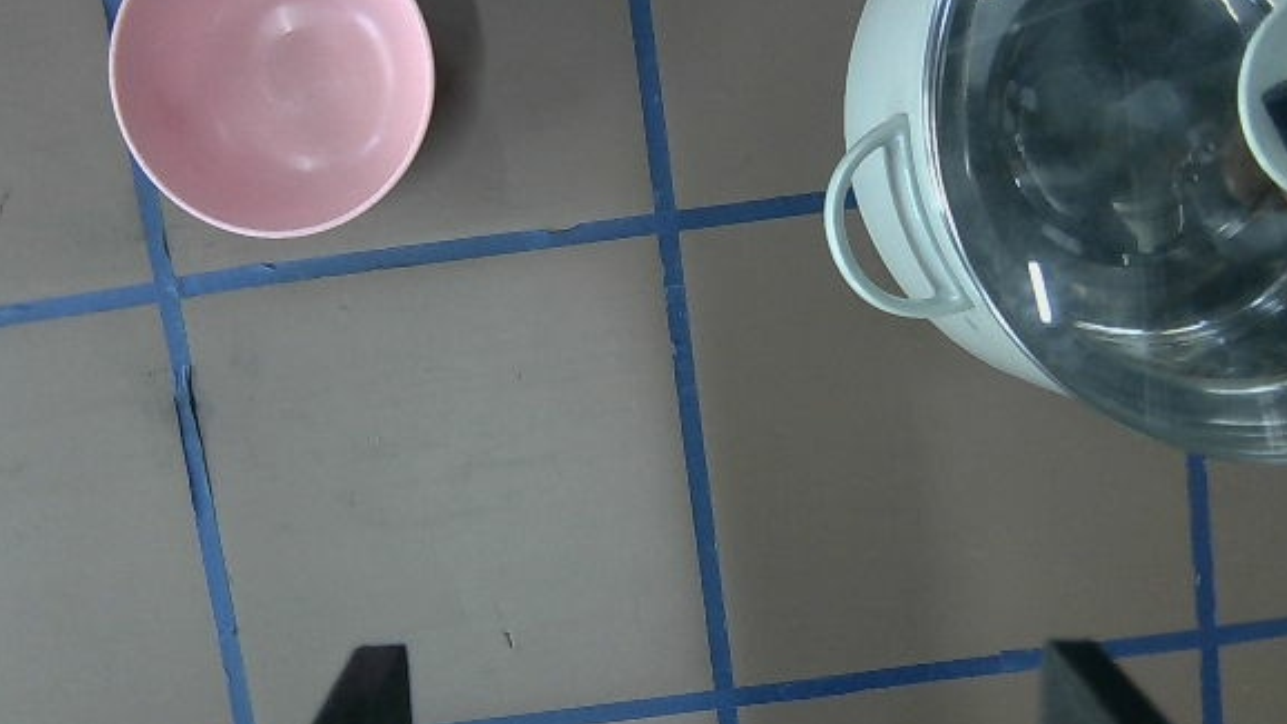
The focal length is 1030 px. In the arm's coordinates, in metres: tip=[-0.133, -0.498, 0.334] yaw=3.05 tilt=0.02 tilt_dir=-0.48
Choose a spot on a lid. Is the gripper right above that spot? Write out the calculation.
Lid: at (1138, 87)
Spot straight below the gripper: (675, 348)
Gap right in the picture ≈ 0.191 m
Gap up in the picture ≈ 0.116 m
Picture right, in the arm's axes = (cos(yaw), sin(yaw)) = (cos(3.05), sin(3.05)) = (-0.996, 0.091)
Picture up, in the arm's axes = (-sin(yaw), cos(yaw)) = (-0.091, -0.996)
Move = gap right * picture right + gap up * picture up = 0.191 * (-0.996, 0.091) + 0.116 * (-0.091, -0.996) = (-0.201, -0.098) m
New position = tip + move = (-0.133, -0.498) + (-0.201, -0.098) = (-0.334, -0.596) m
Distance to move = sqrt((-0.201)^2 + (-0.098)^2) = 0.224 m
Lined up (within 0.02 m)? 0.224 >= 0.02, so no
